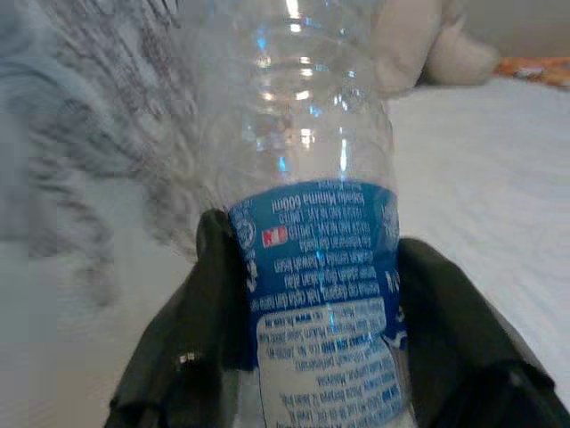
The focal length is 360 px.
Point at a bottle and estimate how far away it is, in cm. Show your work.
Location: (296, 149)
Endpoints: (230, 218), (396, 207)
Apparent size = √((396 - 230)² + (218 - 207)²) = 166 px
Physical size ≈ 4.1 cm
Depth = focal length × physical size / apparent size = 360 × 4.1 / 166 = 8.9 cm
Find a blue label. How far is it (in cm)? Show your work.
Location: (317, 240)
Endpoints: (250, 309), (398, 299)
Apparent size = √((398 - 250)² + (309 - 299)²) = 148 px
Physical size ≈ 3.3 cm
Depth = focal length × physical size / apparent size = 360 × 3.3 / 148 = 8.0 cm
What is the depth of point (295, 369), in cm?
7.2
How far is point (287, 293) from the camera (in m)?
0.074
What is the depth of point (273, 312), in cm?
7.5
